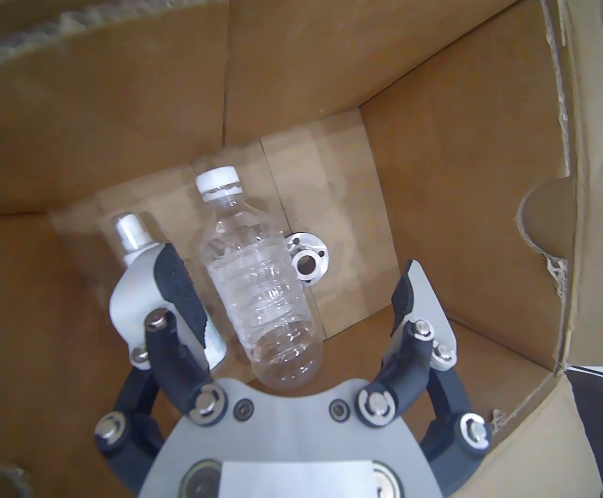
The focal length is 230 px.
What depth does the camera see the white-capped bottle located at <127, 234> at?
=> About 160 millimetres.
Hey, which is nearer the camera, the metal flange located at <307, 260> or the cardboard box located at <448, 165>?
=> The cardboard box.
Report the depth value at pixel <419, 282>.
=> About 102 millimetres.
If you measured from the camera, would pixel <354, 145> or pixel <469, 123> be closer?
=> Pixel <469, 123>.
